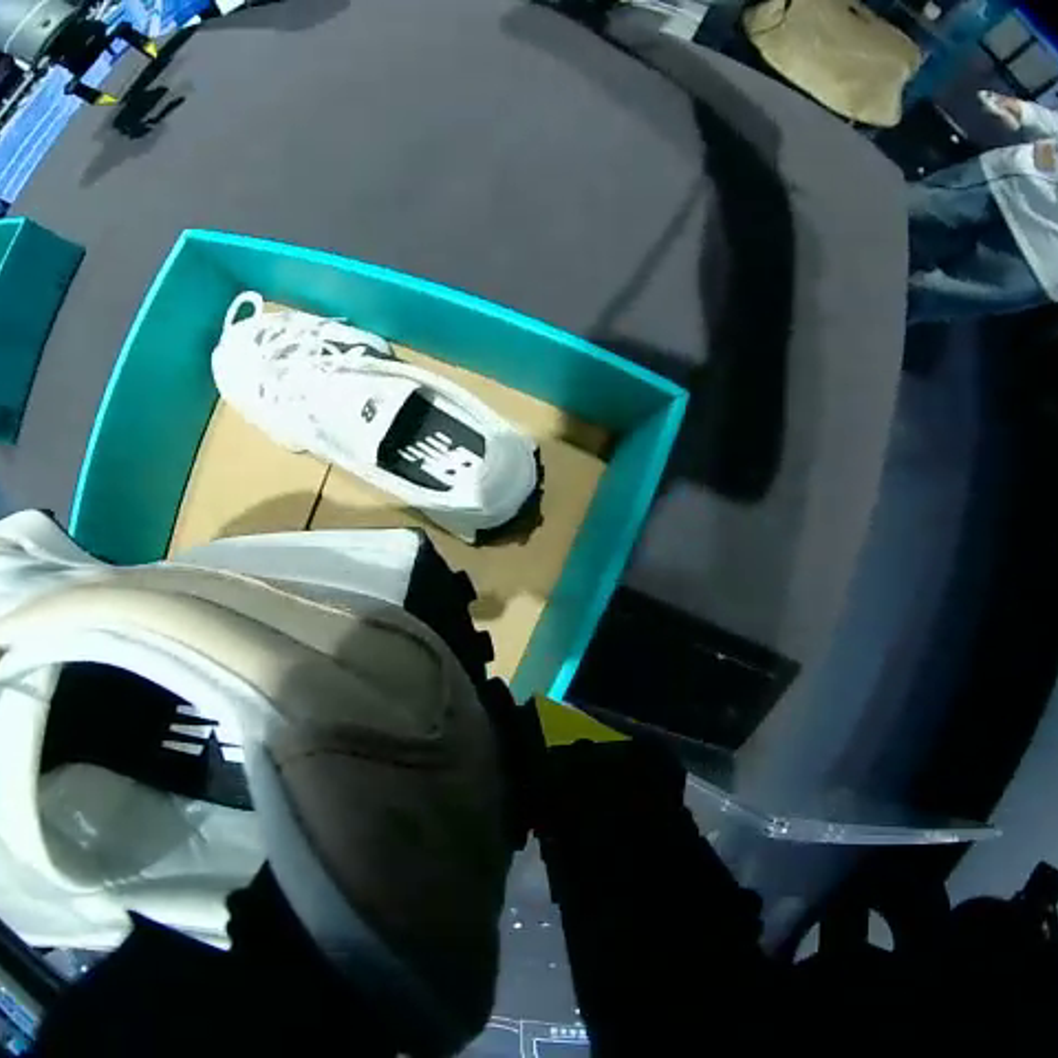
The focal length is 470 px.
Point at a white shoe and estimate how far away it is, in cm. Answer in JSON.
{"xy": [318, 384], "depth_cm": 27.6}
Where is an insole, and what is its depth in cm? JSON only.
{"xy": [430, 450], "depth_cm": 32.2}
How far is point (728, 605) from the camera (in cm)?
38.0
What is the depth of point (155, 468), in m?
0.32
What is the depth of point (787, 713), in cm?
38.6
